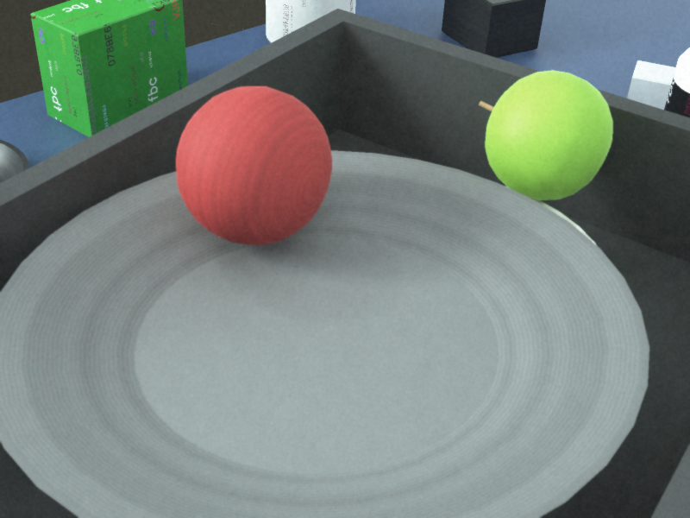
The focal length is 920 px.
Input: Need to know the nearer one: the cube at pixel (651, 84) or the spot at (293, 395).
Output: the spot at (293, 395)
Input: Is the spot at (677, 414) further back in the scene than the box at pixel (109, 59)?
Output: no
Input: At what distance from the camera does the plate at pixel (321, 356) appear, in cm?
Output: 35.0 cm
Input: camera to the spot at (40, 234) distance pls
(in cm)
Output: 40.3 cm
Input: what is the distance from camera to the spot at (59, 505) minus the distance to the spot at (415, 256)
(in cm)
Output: -5.6 cm
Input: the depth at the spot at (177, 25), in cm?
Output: 58.4 cm
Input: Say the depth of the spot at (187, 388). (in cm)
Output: 33.5 cm
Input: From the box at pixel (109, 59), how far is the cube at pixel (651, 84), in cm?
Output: 34.7 cm
